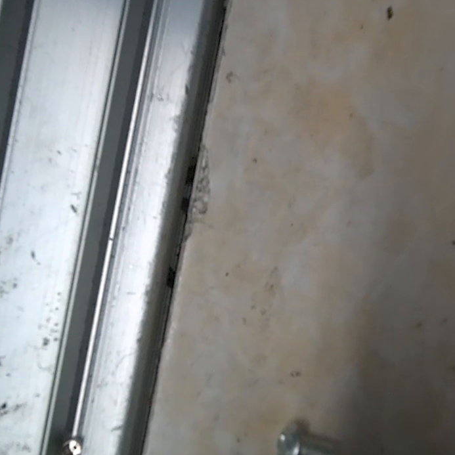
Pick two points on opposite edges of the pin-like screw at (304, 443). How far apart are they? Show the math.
True size ≈ 1.4 cm
Edge pixels: (276, 443), (337, 444)
Size in pixels = √((337 − 276)² + (444 − 443)²) = 61 px
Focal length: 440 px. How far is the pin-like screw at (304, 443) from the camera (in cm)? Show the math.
Distance = focal length × true size ÷ size in pixels = 440 × 1.4 ÷ 61 = 10.1 cm
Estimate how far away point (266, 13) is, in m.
0.10
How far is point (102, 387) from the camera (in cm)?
10.6
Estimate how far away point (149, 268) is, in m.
0.11
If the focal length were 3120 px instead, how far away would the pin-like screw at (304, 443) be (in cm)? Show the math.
Distance = focal length × true size ÷ size in pixels = 3120 × 1.4 ÷ 61 = 71.6 cm
